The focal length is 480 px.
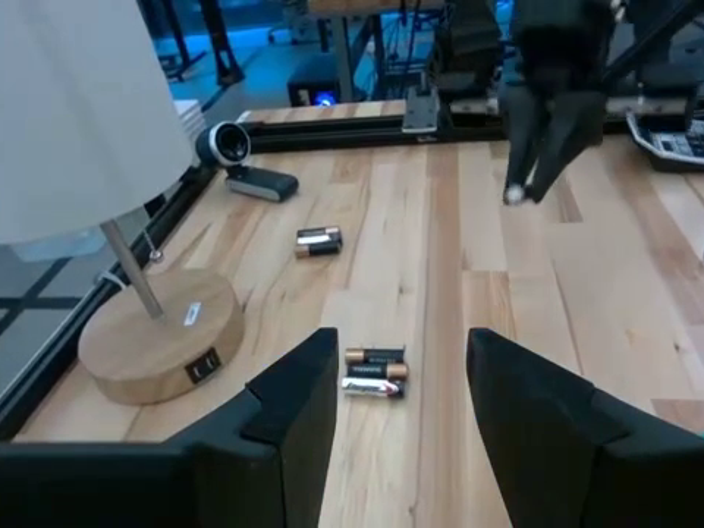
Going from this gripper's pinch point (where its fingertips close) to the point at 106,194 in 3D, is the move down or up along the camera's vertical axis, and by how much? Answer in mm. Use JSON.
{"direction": "up", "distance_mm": 61}

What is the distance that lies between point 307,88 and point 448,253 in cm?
190.3

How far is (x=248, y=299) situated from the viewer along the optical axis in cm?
47.9

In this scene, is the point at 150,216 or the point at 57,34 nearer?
the point at 57,34

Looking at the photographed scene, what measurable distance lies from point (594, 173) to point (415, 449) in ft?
1.42

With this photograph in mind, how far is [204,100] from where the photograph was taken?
3.58m

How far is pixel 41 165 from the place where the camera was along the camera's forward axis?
0.856 feet

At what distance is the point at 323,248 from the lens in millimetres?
519

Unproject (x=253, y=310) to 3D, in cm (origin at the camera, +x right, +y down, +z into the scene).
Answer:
(-9.7, 4.5, 46.7)

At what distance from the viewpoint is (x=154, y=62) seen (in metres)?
0.30

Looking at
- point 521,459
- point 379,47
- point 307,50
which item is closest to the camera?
point 521,459

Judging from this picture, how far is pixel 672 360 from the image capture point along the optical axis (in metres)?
0.35

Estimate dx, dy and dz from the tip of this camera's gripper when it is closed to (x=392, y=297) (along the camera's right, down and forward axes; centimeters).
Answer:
(2.6, 1.1, 34.5)

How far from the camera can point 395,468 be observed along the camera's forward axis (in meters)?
0.32

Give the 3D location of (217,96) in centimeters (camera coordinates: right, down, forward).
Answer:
(-101.0, -126.4, 360.3)

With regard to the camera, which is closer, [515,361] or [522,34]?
[515,361]

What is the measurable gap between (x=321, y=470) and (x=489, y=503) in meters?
0.26

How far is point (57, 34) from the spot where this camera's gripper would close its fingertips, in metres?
0.25

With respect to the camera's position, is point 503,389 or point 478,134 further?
point 478,134

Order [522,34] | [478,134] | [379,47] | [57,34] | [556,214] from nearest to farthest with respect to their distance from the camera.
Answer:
[57,34] < [522,34] < [556,214] < [478,134] < [379,47]

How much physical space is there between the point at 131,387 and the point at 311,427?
0.36 m

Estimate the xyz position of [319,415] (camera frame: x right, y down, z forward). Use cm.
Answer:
(-0.5, 2.5, 7.9)

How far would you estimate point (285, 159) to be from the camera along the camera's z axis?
2.396 ft

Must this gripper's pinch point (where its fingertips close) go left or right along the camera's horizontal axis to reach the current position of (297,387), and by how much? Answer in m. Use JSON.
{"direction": "left", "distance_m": 0.021}

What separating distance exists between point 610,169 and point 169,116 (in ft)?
1.69

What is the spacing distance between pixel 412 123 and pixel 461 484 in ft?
1.77

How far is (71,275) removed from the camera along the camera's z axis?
6.878 ft
